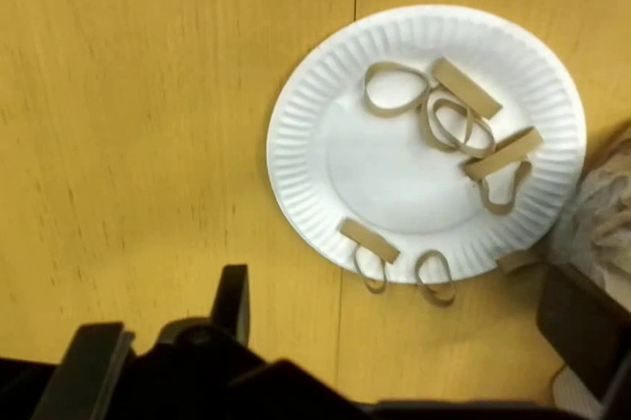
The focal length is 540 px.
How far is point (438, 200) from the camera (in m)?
0.429
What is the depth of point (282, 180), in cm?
43.1
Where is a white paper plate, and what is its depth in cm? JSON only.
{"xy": [397, 174], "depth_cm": 42.3}
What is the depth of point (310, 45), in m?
0.379
